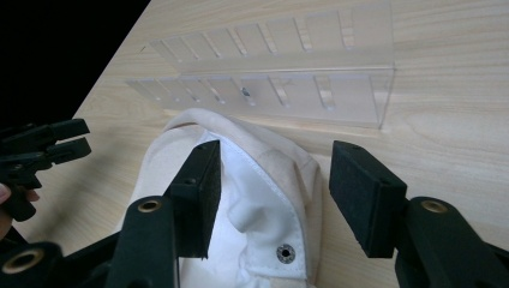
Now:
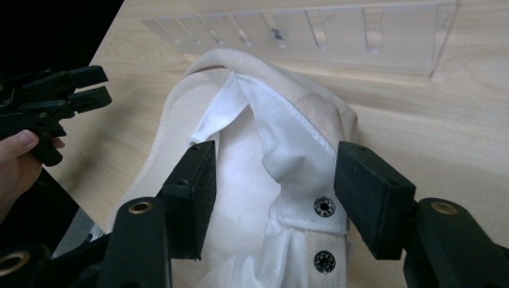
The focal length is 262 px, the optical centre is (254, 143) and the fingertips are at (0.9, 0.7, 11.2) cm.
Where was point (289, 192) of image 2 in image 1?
[254, 241]
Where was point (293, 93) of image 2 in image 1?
[255, 149]
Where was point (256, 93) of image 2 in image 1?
[225, 149]
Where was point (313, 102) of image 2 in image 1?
[273, 158]
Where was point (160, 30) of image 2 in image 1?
[142, 89]
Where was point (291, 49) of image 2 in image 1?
[260, 106]
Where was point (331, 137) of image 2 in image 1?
[288, 189]
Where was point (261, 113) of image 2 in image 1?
[228, 168]
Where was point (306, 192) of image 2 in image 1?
[269, 240]
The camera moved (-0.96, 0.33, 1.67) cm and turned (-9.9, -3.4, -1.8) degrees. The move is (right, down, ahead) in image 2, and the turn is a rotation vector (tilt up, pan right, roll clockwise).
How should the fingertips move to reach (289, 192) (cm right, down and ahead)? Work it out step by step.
In image 1: (254, 241)
Lens distortion: small
With the camera's turn undone = (254, 241) rotated by (9.9, 3.4, 1.8) degrees = (267, 192)
Shift in x = 267 - 289 = -22 px
Pixels from centre = 267 - 254 = 13 px
Depth = (focal length × move right - pixels from centre × move ahead) / shift = (262 × (-0.96) - 13 × 1.67) / (-22) = (-251.52 - 21.71) / (-22) = -273.23 / (-22) = 12.4 cm
Right of the camera = (x - centre x) × depth / focal length = (289 - 254) × 12.4 / 262 = 1.7 cm
Down from the camera = (y - centre y) × depth / focal length = (192 - 143) × 12.4 / 262 = 2.3 cm
Offset = (right, down, depth) - fingertips = (1.7, 2.3, 12.4) - (0.9, 0.7, 11.2) = (0.8, 1.6, 1.2) cm
Would closing now pinch that exact spot? no
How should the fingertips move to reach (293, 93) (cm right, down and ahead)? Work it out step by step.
In image 1: (255, 149)
Lens distortion: small
With the camera's turn undone = (255, 149) rotated by (9.9, 3.4, 1.8) degrees = (271, 104)
Shift in x = 271 - 293 = -22 px
Pixels from centre = 271 - 254 = 17 px
Depth = (focal length × move right - pixels from centre × move ahead) / shift = (262 × (-0.96) - 17 × 1.67) / (-22) = (-251.52 - 28.39) / (-22) = -279.91 / (-22) = 12.7 cm
Right of the camera = (x - centre x) × depth / focal length = (293 - 254) × 12.7 / 262 = 1.9 cm
Down from the camera = (y - centre y) × depth / focal length = (93 - 143) × 12.7 / 262 = -2.4 cm
Offset = (right, down, depth) - fingertips = (1.9, -2.4, 12.7) - (0.9, 0.7, 11.2) = (1.0, -3.1, 1.5) cm
Would closing now pinch that exact spot? no
